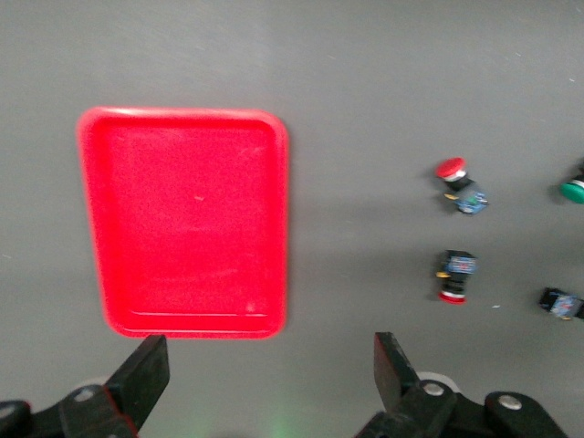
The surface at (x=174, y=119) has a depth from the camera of 45.5 cm.
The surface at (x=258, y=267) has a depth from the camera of 52.9 cm.
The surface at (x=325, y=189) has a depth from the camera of 50.2 cm.
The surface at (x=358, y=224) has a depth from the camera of 51.8 cm.
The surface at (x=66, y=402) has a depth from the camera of 10.4 cm.
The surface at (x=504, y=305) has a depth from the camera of 56.1 cm.
